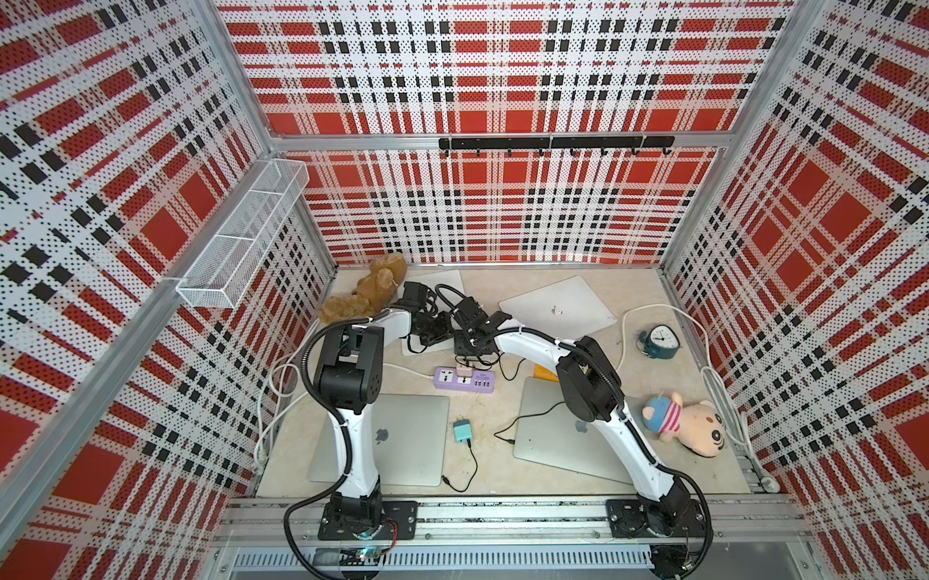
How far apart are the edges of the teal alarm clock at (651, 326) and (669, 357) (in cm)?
9.5
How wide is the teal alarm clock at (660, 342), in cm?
10.1
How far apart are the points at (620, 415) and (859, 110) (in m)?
0.69
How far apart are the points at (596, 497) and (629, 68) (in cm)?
96.7
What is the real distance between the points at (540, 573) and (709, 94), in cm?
112.1
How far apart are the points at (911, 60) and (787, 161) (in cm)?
23.3
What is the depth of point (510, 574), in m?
0.70
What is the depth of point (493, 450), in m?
0.84
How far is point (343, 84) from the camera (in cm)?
82.1
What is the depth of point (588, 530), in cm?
74.2
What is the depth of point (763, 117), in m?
0.85
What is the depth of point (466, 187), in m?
1.05
